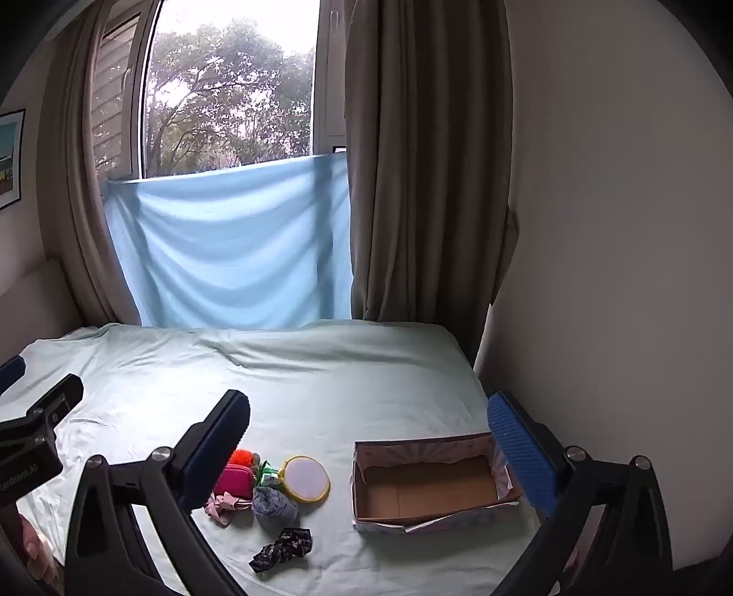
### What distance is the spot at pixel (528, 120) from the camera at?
0.570m

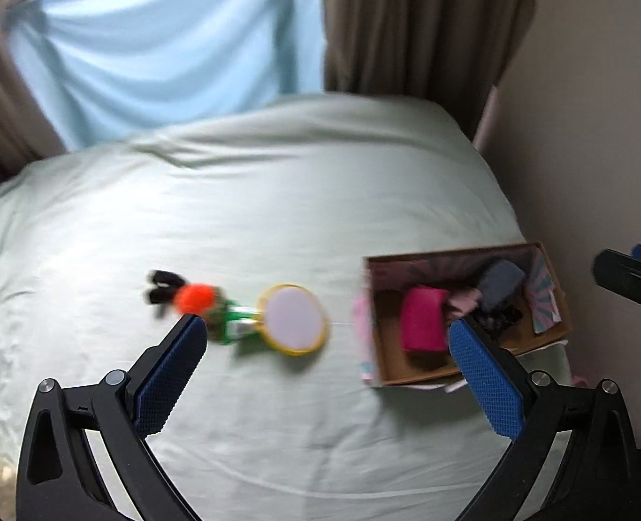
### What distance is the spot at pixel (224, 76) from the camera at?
0.751m

